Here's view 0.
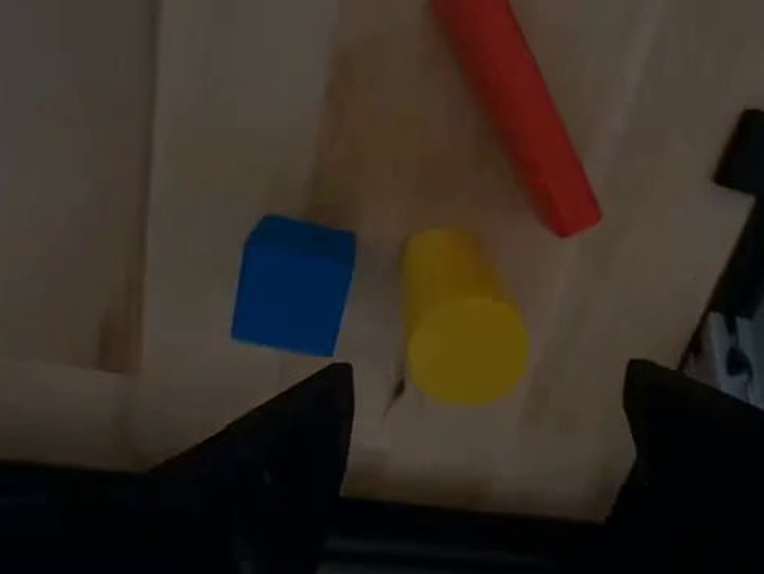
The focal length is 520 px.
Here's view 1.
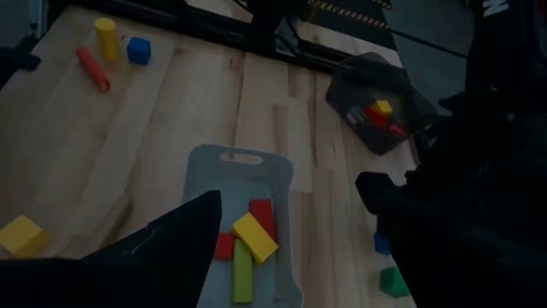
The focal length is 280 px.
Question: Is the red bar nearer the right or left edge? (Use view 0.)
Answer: Right.

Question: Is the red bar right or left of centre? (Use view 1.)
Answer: Left.

